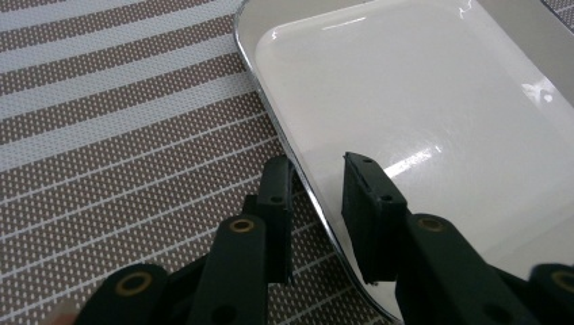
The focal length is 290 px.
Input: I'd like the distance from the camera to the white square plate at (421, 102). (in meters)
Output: 0.135 meters
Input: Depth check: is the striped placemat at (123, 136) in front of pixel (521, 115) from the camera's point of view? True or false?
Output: true
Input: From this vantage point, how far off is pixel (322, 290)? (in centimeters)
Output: 10.0 centimeters
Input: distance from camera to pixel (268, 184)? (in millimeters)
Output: 81 millimeters
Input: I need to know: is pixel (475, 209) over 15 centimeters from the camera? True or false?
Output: false
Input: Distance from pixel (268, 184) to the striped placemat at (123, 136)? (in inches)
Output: 2.8 inches
